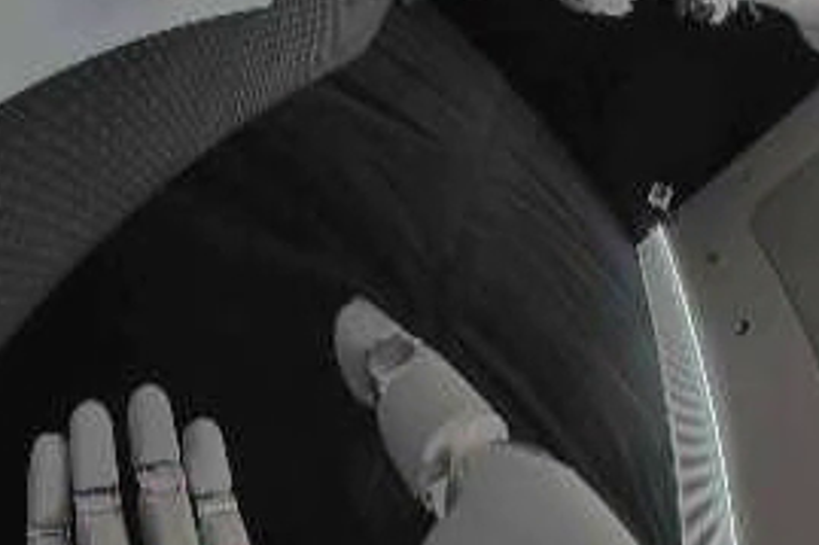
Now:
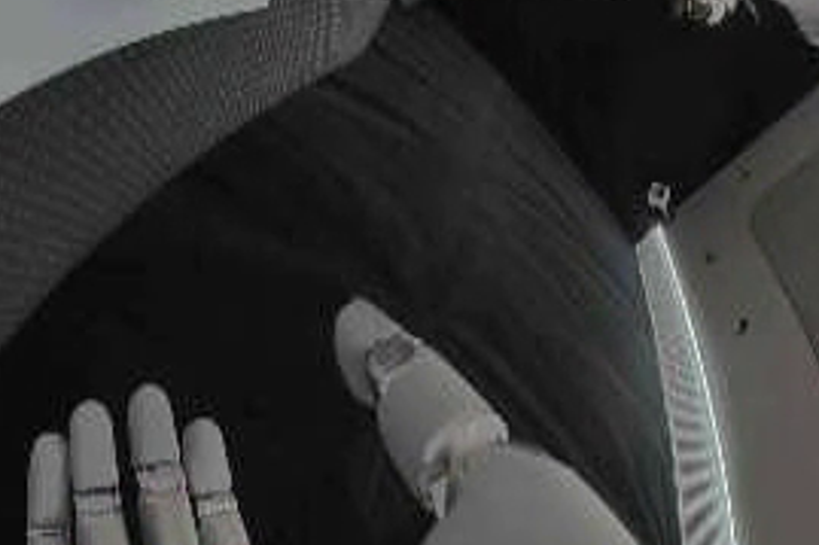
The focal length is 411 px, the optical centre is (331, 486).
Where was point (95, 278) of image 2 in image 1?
[97, 276]
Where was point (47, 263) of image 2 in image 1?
[48, 261]
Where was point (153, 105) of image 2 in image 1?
[155, 103]
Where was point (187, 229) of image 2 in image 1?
[188, 228]
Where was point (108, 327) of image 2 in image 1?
[109, 325]
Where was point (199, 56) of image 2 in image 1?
[201, 54]
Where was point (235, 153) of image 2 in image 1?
[237, 152]
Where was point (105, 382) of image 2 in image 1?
[105, 381]
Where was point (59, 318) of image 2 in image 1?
[60, 316]
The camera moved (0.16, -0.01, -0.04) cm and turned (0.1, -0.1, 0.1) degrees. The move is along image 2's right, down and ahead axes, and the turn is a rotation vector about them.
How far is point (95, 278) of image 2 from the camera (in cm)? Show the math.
Same point in image 1: (97, 276)
Lens distortion: too large to triangulate
Depth by eye ≈ 25.3 cm
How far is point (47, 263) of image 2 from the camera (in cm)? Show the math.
Same point in image 1: (48, 261)
Lens distortion: too large to triangulate
Depth by eye ≈ 20.8 cm
